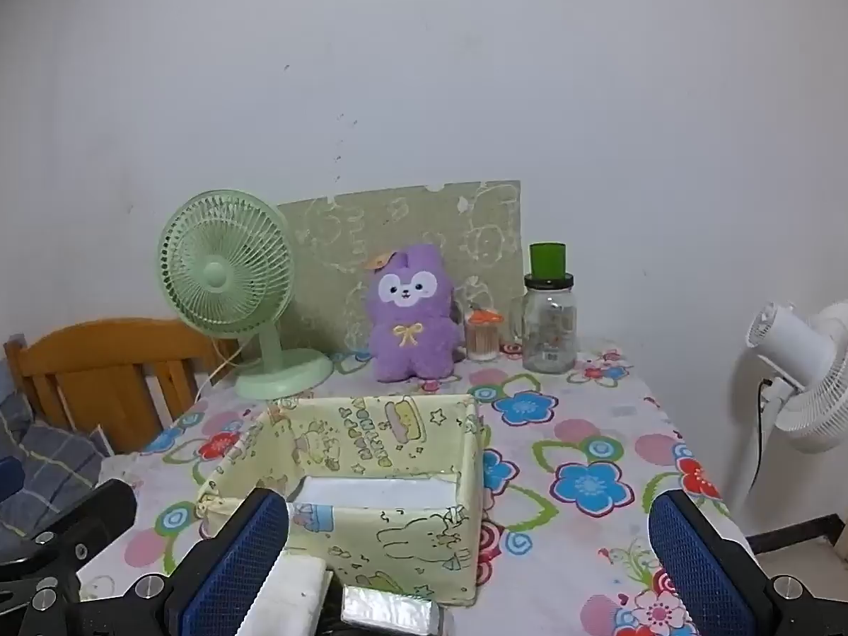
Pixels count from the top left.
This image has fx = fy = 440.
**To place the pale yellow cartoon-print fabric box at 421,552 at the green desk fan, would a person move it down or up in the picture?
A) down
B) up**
B)

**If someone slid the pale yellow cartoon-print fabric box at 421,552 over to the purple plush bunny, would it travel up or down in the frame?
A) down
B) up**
B)

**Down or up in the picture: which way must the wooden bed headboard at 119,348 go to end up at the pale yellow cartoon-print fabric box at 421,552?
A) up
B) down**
B)

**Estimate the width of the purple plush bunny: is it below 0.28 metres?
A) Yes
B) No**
A)

